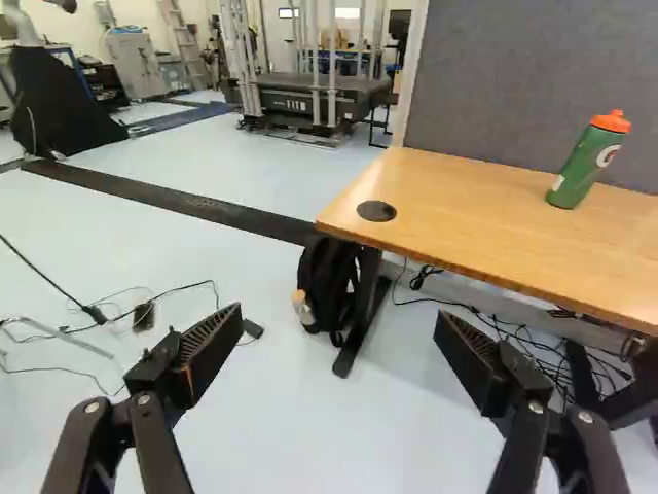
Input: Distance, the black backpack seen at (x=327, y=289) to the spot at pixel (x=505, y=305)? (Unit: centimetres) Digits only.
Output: 86.4
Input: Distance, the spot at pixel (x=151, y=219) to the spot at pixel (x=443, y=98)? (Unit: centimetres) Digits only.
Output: 195.1
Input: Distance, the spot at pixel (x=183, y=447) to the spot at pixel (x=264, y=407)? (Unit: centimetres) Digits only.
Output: 26.6
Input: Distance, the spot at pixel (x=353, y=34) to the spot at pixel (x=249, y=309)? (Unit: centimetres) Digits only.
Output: 603.6
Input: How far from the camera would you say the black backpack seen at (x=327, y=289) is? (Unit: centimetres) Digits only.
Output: 95.6
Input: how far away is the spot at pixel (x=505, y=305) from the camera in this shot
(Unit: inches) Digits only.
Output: 45.3
